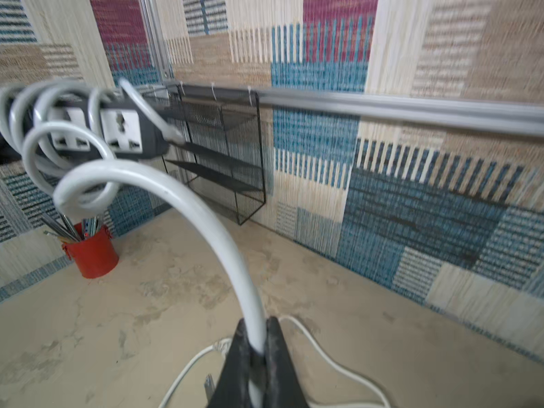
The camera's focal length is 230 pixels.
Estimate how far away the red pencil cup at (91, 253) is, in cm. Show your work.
Physical size ≈ 10.9 cm
Opposite edges: (85, 239), (102, 276)
Size in pixels = √((102 − 85)² + (276 − 239)²) = 41 px
Distance = focal length × physical size / size in pixels = 230 × 10.9 / 41 = 61.1 cm
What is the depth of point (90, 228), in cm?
61.6
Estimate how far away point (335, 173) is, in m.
0.545
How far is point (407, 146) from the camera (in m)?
0.427
